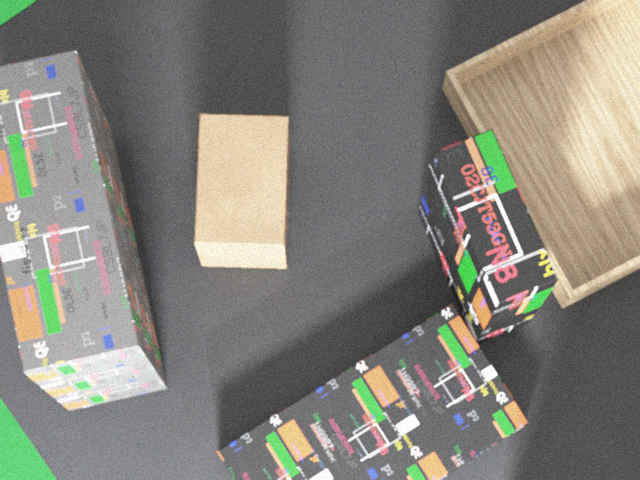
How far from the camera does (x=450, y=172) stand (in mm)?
1208

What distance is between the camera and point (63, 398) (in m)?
1.300

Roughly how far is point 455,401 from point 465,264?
0.373 feet

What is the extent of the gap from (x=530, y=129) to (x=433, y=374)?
183 mm

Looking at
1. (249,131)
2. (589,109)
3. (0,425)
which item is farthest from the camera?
(0,425)

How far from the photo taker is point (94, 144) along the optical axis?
118.0cm

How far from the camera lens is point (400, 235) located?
138.7 centimetres

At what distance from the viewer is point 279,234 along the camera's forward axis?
4.265 ft

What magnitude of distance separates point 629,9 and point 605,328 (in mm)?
217

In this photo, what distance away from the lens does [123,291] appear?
116.6 centimetres

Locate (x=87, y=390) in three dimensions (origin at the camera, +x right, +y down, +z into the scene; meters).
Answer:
(-0.143, 0.092, 1.289)

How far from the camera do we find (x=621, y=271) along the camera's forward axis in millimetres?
1336

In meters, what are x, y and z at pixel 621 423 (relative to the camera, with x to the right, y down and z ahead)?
(0.196, 0.119, 1.365)

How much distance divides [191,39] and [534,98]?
0.233 metres

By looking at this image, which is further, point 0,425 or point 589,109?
point 0,425

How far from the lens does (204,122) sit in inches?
51.68

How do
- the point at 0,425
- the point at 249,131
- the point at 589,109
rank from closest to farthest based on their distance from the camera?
the point at 249,131
the point at 589,109
the point at 0,425

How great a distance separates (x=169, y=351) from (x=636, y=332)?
12.03 inches

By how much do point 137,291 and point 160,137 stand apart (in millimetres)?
164

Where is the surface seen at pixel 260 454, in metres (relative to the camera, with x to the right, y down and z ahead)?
(-0.038, 0.135, 1.327)

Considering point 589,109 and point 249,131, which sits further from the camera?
point 589,109

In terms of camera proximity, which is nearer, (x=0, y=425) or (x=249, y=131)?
(x=249, y=131)

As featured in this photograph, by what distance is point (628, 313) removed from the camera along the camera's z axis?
4.519 ft
